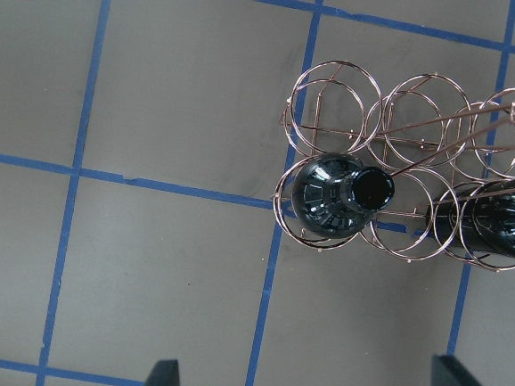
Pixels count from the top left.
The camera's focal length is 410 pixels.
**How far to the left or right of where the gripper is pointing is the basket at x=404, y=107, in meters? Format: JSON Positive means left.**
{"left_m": -0.145}

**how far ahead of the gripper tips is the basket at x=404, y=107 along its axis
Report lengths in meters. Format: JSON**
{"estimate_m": 0.349}

